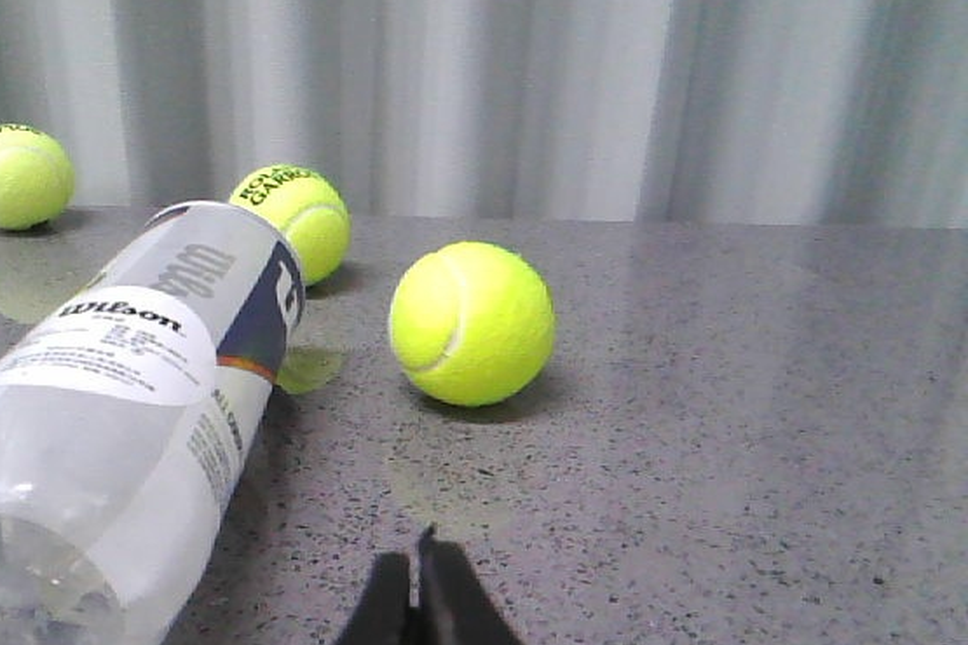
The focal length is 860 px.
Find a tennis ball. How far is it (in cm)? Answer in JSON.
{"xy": [470, 326], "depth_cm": 32.4}
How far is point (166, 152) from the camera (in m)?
0.640
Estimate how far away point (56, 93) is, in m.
0.609
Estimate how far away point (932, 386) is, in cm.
39.7
